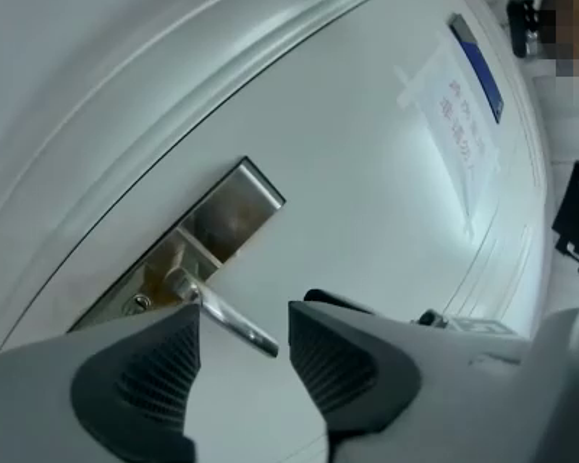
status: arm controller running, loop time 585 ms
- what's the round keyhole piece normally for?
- It takes a key so the door can be locked or unlocked.
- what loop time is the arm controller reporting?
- 585 ms
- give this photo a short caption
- A dark two-fingered gripper reaches toward the metal handle on a pale door.
- the surface at (327, 252) vs the surface at (188, 110), which is further away
Answer in JSON.
- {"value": "surface at (327, 252)"}
- From where this photo was taken, how far away is the surface at (230, 10)? (in inches) Answer in JSON.
- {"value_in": 6.7}
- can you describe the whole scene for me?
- A tilted, wide-angle view shows a pale door with a metal lever handle set on a rectangular metal plate. Two dark, ridged gripper fingers come in from the bottom of the frame. Farther up the door there's a white sheet of paper with reddish writing, next to a dark blue strip.
- Please report the distance between the lens and the small round lock cylinder at (142, 301). (in inches) Answer in JSON.
- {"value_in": 7.7}
